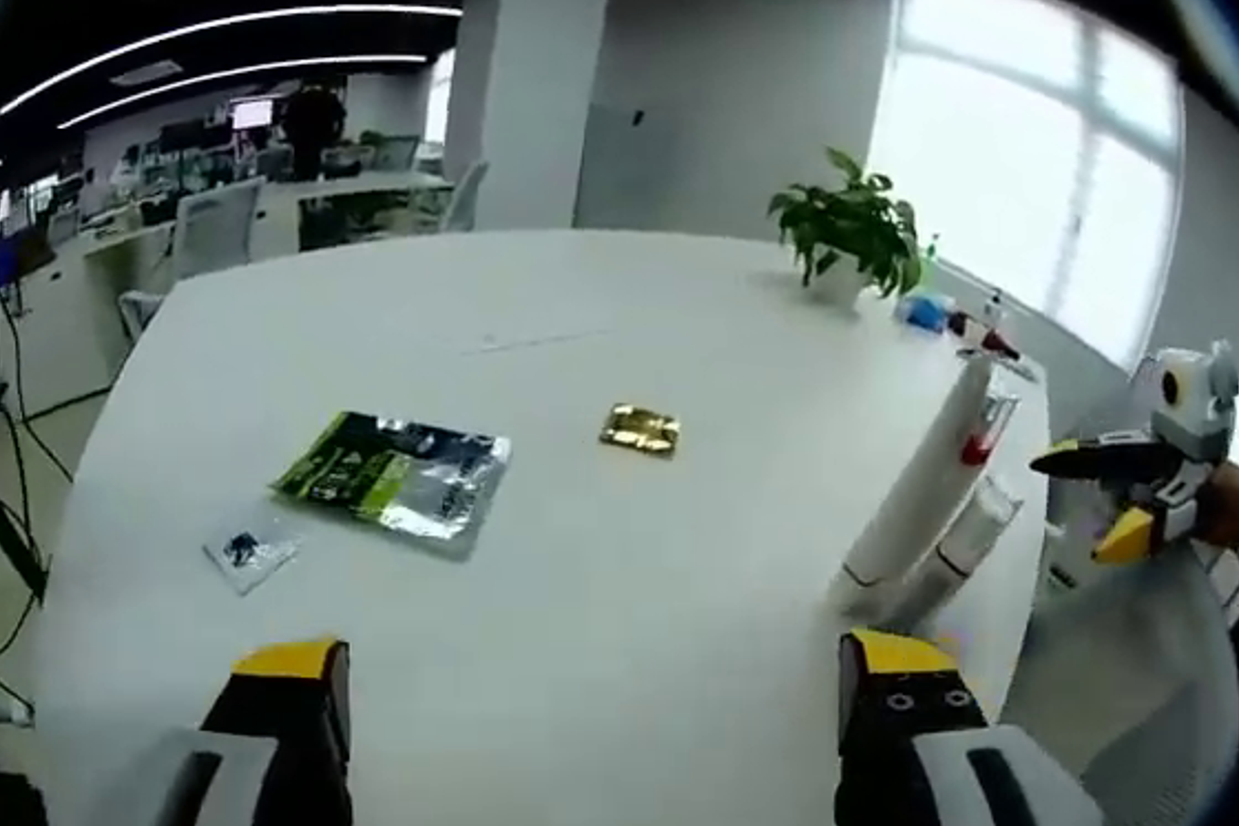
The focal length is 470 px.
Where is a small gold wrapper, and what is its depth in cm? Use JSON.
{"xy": [631, 428], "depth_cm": 41.1}
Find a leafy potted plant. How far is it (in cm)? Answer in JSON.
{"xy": [852, 235], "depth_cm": 82.2}
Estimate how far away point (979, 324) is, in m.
0.915
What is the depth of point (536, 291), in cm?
69.1
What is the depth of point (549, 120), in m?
2.509
